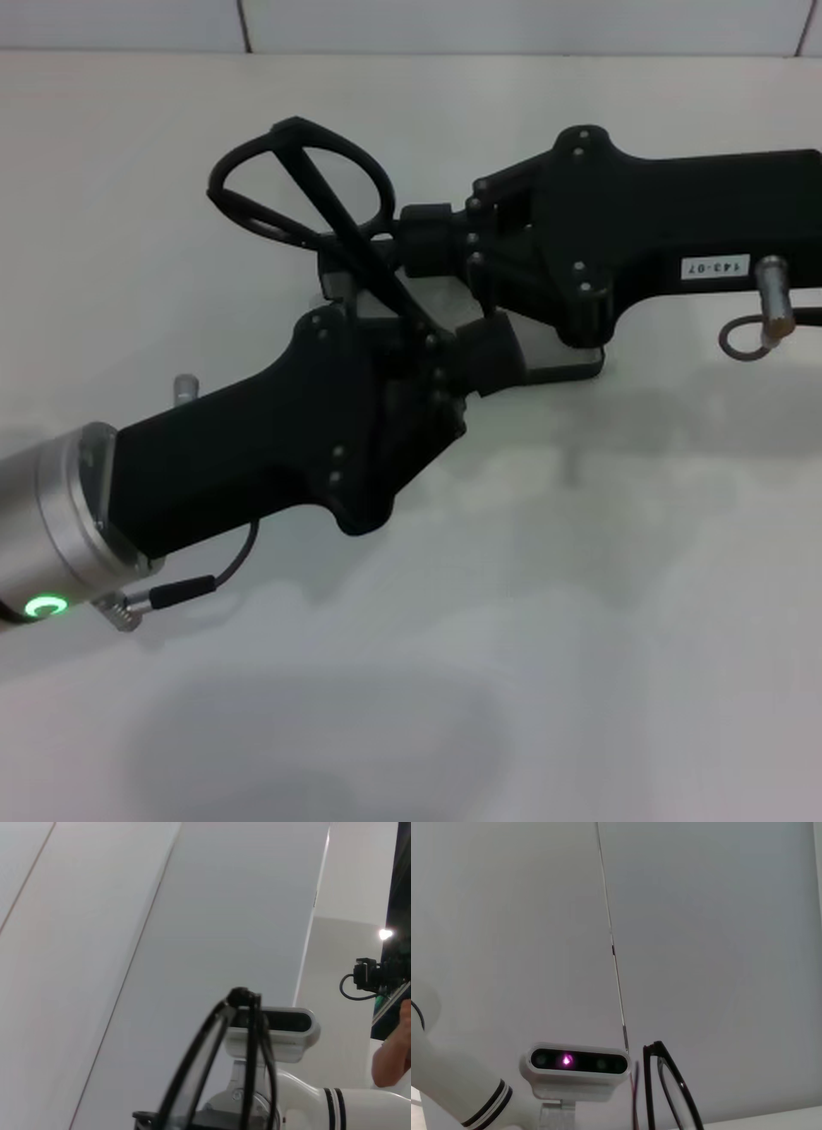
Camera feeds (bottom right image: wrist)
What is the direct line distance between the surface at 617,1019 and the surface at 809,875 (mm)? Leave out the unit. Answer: 462
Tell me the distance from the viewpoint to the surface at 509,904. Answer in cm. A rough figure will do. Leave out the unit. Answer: 73
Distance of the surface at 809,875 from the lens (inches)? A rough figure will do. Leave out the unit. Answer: 30
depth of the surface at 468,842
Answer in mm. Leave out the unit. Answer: 714
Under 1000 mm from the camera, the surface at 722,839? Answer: Yes
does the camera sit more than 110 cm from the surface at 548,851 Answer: No
